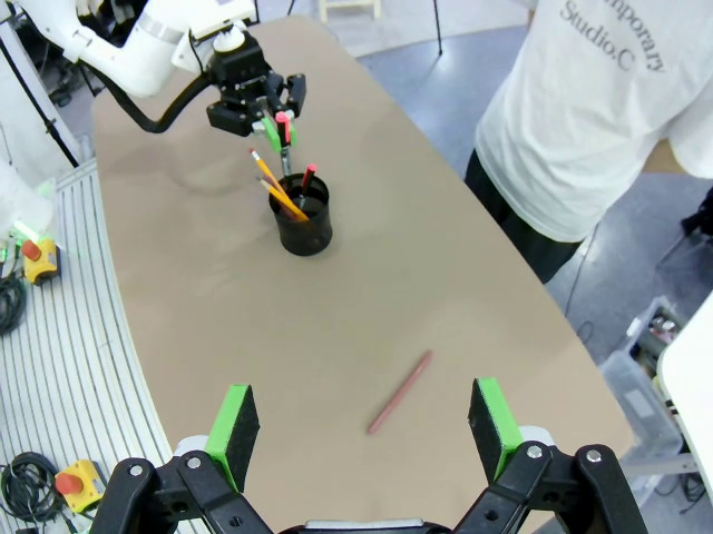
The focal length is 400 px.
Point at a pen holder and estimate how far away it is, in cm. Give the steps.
Pixel: (303, 238)
Edge pixels: (297, 173), (303, 254)
Apparent size = sqrt((303 - 297)**2 + (254 - 173)**2) = 81 px
Real size ~ 12.0 cm
Depth = focal length * real size / apparent size = 400 * 12.0 / 81 = 59.3 cm
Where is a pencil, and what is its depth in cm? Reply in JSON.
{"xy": [427, 356], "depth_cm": 54.1}
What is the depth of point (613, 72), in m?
0.449
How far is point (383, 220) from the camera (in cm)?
63.7
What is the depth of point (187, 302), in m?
0.576
